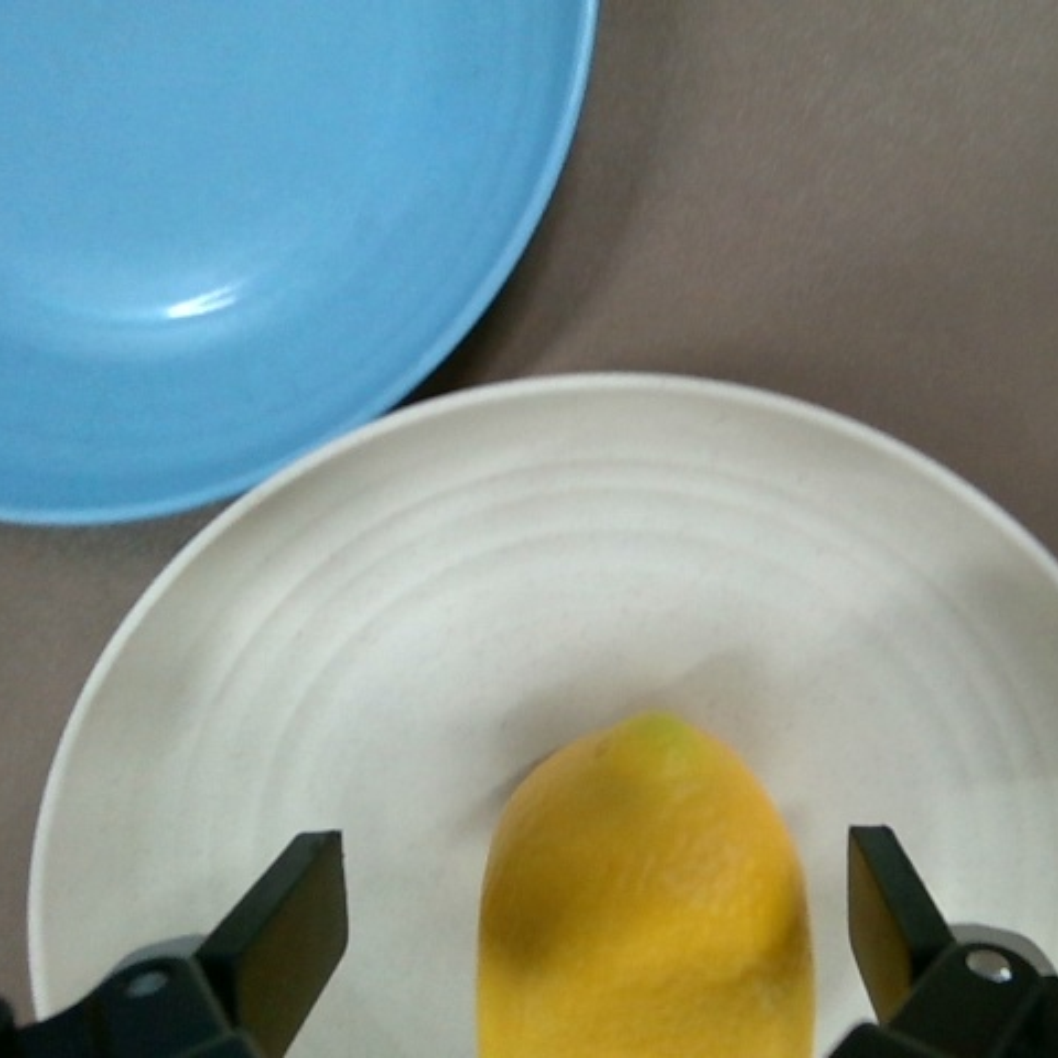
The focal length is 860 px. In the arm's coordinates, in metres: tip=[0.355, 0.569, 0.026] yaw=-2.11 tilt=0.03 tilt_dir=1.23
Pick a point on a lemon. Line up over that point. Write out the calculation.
Lemon: pixel (649, 891)
Going straight down, the gripper lands at: (597, 842)
Gap right in the picture ≈ 0.011 m
Gap up in the picture ≈ 0.008 m, ignoring height (the point only appears below the landing spot because of the viewpoint)
Picture right, in the arm's axes = (cos(yaw), sin(yaw)) = (cos(-2.11), sin(-2.11)) = (-0.513, -0.858)
Picture up, in the arm's axes = (-sin(yaw), cos(yaw)) = (0.858, -0.513)
Move = gap right · picture right + gap up · picture up = 0.011 · (-0.513, -0.858) + 0.008 · (0.858, -0.513) = (0.001, -0.014) m
Target = tip + move = (0.355, 0.569) + (0.001, -0.014) = (0.356, 0.555) m
Length of the move = √(0.001² + (-0.014)²) = 0.014 m
Lined up before the move (within 0.02 m)? 0.014 < 0.02, so yes
